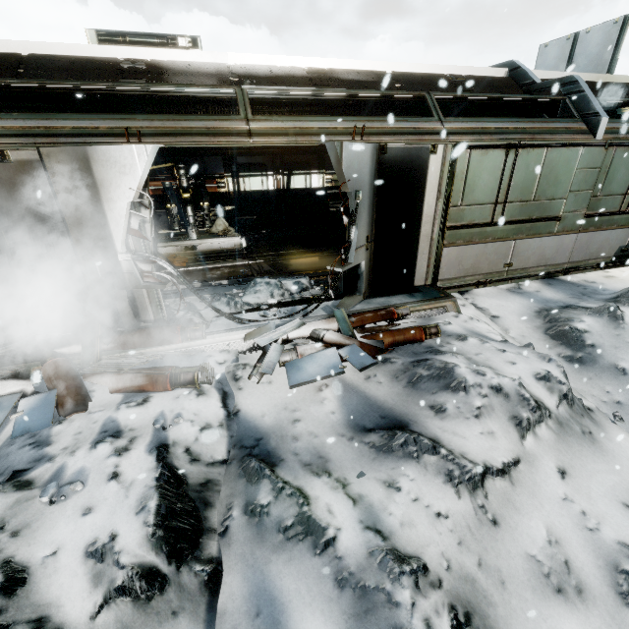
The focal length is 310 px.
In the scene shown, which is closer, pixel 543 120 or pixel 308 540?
pixel 308 540

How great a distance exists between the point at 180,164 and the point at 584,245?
1167 cm

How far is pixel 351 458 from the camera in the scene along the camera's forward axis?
3332 mm

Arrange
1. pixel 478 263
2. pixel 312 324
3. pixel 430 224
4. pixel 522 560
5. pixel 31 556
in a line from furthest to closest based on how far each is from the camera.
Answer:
pixel 478 263, pixel 430 224, pixel 312 324, pixel 522 560, pixel 31 556

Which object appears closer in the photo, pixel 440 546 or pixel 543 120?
pixel 440 546

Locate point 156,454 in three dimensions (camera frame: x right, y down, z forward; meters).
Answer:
(-1.53, 1.36, 3.05)

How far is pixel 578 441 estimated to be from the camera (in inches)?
145

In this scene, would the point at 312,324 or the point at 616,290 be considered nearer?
the point at 312,324

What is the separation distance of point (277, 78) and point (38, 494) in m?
7.61

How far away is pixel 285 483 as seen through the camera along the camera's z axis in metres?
2.92

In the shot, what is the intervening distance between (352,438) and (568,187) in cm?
708

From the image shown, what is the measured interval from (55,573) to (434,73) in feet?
34.6

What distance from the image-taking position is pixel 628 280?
7391 millimetres

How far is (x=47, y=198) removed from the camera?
14.4ft

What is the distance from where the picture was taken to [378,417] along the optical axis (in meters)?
3.85

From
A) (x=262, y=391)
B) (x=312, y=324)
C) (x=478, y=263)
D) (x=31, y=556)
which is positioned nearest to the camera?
(x=31, y=556)

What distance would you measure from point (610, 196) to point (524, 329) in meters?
4.18

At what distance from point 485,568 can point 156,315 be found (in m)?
5.43

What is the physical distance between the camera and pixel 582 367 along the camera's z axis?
5.03 metres

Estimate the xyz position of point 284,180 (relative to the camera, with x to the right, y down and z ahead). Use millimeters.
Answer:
(-1226, -5489, 12867)

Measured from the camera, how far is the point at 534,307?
631 cm

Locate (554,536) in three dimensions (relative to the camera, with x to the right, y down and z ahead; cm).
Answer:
(218, 201, 286)

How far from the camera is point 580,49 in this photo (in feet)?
42.0
